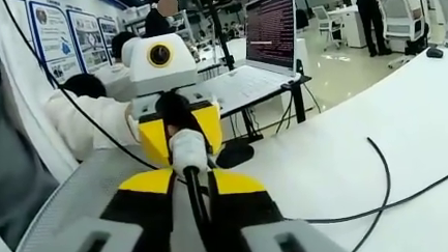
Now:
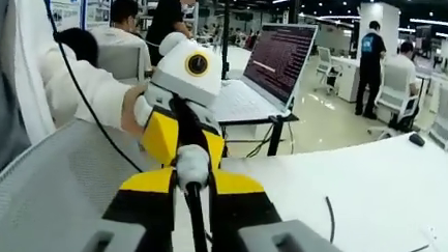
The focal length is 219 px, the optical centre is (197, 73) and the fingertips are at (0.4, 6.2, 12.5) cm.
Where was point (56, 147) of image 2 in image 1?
[85, 179]
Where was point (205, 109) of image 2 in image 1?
[193, 87]
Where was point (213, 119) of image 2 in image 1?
[205, 94]
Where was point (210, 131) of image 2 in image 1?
[201, 107]
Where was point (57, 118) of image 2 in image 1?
[81, 154]
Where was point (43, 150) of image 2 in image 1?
[74, 184]
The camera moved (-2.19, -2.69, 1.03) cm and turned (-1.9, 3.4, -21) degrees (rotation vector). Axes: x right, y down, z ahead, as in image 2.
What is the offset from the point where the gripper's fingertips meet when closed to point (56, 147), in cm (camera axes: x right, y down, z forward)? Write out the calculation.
Same point in image 1: (85, 179)
Lens distortion: too large to triangulate
Depth by eye ≈ 21.8 cm
Right of the camera ≈ -17.4 cm
Down from the camera ≈ 9.1 cm
From the fingertips = (right, down, depth) − fingertips = (-17.4, 9.1, 21.8) − (0.4, 6.2, 12.5) = (-17.8, 2.9, 9.3) cm
If I closed now, would that point be between the fingertips? no
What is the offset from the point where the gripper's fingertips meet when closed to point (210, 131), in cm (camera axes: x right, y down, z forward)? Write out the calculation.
Same point in image 1: (201, 107)
Lens distortion: small
Corrected for the turn = (201, 107) rotated by (1.9, -3.4, 21) degrees = (177, 97)
Shift in y = 97 − 131 = -34 px
Pixels from centre = 97 − 73 = 24 px
Depth = (focal length × move down − pixels from centre × move ahead) / shift = (219 × (-2.69) − 24 × 1.03) / (-34) = (-589.11 − 24.72) / (-34) = -613.83 / (-34) = 18.1 cm
Right of the camera = (x − centre x) × depth / focal length = (210 − 197) × 18.1 / 219 = 1.1 cm
Down from the camera = (y − centre y) × depth / focal length = (131 − 73) × 18.1 / 219 = 4.8 cm
From the fingertips = (right, down, depth) − fingertips = (1.1, 4.8, 18.1) − (0.4, 6.2, 12.5) = (0.7, -1.4, 5.6) cm
If I closed now, would that point be between the fingertips? no
